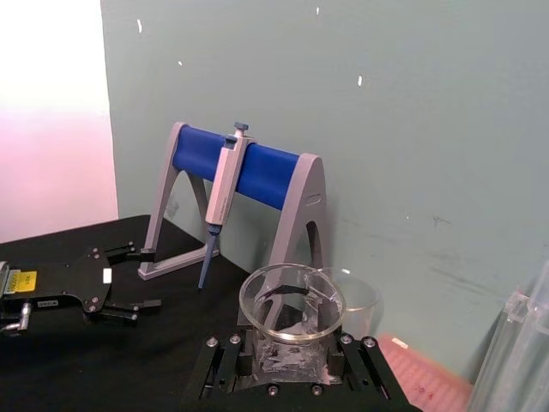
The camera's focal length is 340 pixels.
> Tell me if pixel column 135, row 242 is nearer to the camera than 50cm.
No
> Is pixel column 323, row 206 further back in the scene than pixel column 506, row 218?
Yes
> Compare the depth of pixel column 315, row 76 and pixel column 89, row 178. Which is farther?
Pixel column 89, row 178
